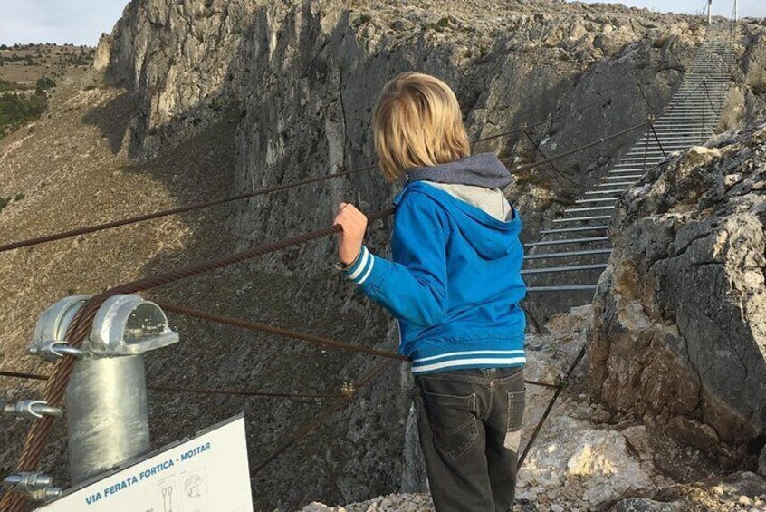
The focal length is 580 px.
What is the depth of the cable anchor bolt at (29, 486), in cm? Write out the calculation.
Edge pixels: (10, 474), (58, 497)
True size: about 12.1 cm
Size in pixels = sqrt((58 - 10)^2 + (497 - 474)^2) = 53 px
Distance from the camera = focal length * true size / size in pixels = 580 * 12.1 / 53 = 132.4 cm
